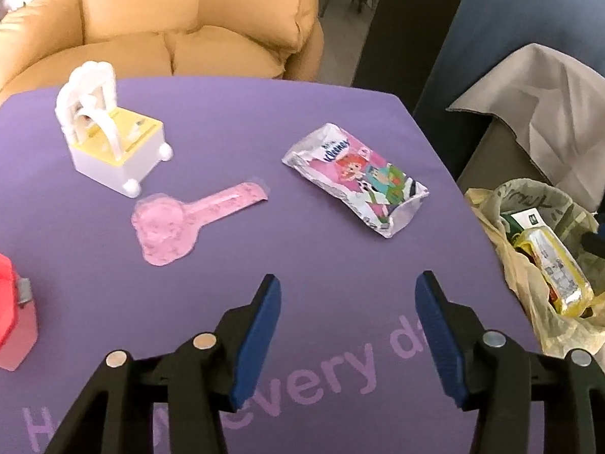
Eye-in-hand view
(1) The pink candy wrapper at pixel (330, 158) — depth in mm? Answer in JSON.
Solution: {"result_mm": 241}
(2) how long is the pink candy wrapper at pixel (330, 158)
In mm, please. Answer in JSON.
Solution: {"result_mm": 109}
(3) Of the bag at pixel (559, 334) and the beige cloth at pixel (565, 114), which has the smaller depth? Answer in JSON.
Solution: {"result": "bag"}
